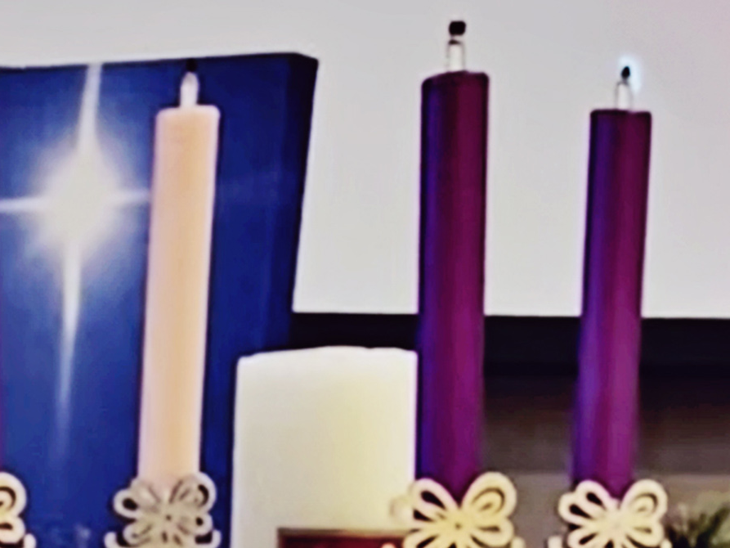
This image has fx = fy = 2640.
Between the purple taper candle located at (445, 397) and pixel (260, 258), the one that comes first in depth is the purple taper candle located at (445, 397).
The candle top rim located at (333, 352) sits 107.8 cm from the camera.
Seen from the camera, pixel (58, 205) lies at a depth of 138.4 cm.
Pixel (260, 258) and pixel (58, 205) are 12.4 cm apart.
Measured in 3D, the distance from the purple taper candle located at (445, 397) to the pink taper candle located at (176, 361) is 12.3 cm.
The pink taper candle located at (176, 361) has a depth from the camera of 106.1 cm.
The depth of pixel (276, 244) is 133.7 cm.
